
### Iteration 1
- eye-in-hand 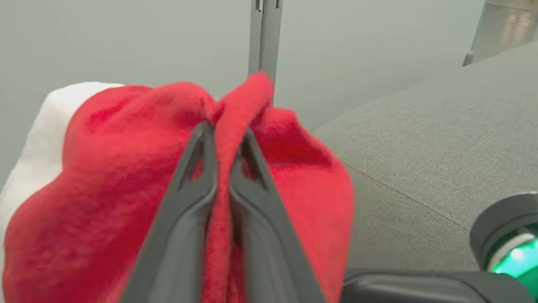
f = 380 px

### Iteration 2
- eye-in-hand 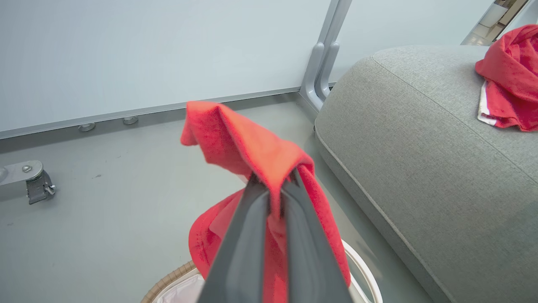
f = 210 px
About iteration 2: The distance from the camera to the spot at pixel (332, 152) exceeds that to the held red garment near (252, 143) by 40.2 centimetres.
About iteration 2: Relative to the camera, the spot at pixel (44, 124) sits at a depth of 42.6 centimetres.
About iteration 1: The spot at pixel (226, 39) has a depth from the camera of 68.0 centimetres.
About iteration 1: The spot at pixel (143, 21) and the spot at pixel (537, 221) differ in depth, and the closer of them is the spot at pixel (537, 221).
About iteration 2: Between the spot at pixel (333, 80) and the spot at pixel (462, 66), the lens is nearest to the spot at pixel (462, 66).
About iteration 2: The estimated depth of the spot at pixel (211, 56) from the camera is 50.0 centimetres.
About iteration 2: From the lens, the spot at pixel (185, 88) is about 52.9 centimetres away.
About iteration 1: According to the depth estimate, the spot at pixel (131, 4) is 52.7 centimetres from the camera.
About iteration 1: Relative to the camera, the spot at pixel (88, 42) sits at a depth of 50.6 centimetres.
